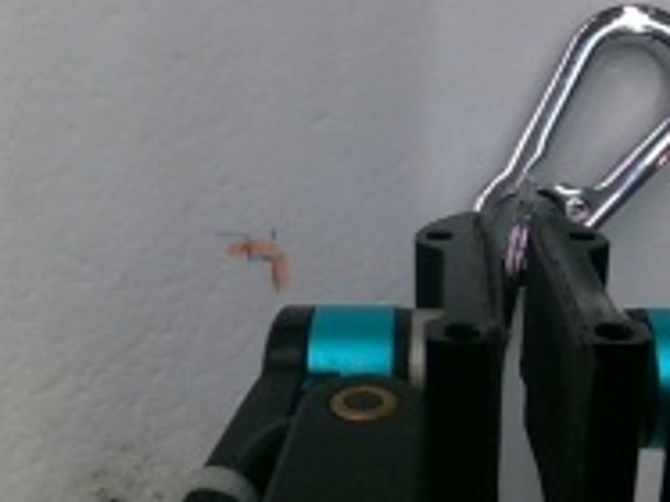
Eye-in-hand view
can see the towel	no
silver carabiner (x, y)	(x=639, y=16)
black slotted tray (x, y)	black slotted tray not found
